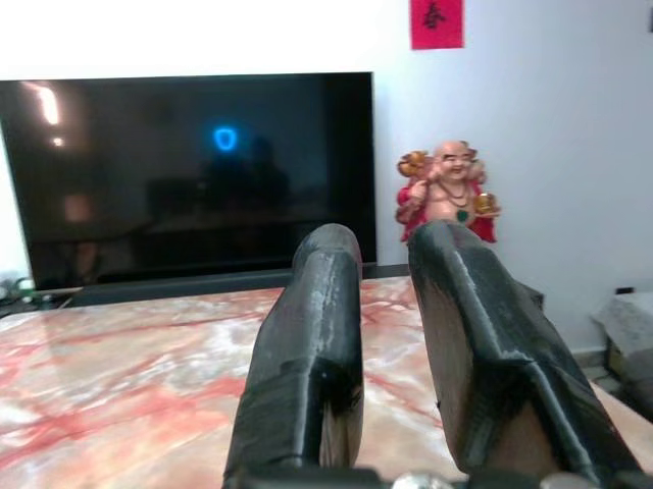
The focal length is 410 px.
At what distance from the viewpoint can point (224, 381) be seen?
506mm

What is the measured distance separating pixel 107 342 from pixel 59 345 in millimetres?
75

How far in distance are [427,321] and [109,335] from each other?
706mm

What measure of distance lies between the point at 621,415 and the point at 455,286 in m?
0.47

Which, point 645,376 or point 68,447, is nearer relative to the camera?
point 68,447

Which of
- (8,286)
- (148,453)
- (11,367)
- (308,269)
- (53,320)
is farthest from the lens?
(8,286)

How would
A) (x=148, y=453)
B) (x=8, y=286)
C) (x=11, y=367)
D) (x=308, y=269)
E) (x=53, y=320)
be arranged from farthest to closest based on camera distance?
(x=8, y=286), (x=53, y=320), (x=11, y=367), (x=148, y=453), (x=308, y=269)

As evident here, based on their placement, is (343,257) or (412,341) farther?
(412,341)

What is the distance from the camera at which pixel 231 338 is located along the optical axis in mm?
623

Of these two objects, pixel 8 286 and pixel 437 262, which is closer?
pixel 437 262

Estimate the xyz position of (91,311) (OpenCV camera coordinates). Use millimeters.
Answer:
(-464, 134, 806)

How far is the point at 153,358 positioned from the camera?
57.8 centimetres

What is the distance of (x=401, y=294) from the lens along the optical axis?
0.78 m

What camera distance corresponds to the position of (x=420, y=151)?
1.43 meters

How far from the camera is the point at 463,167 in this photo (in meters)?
1.26

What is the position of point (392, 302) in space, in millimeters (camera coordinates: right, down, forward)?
(118, 107, 747)

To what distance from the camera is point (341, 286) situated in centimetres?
7.1

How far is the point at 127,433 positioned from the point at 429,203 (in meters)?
1.03

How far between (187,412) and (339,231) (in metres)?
0.43

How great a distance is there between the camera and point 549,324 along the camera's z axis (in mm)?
69

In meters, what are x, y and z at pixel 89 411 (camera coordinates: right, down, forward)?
(-0.268, 0.189, 0.461)

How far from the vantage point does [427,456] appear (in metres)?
0.37

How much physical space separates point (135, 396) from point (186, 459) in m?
0.14
